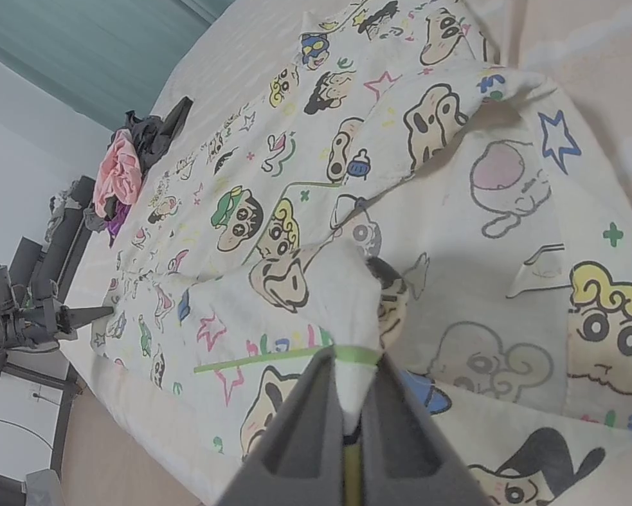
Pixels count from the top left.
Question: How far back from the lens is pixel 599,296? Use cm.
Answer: It's roughly 9.1 centimetres from the lens.

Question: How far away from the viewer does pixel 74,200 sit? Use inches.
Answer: Around 88.2 inches.

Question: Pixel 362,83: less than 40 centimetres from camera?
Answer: Yes.

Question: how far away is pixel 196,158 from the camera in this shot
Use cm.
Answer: 44.6 centimetres, roughly.

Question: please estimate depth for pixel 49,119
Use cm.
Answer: About 205.7 centimetres.

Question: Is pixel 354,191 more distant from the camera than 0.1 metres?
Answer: Yes.

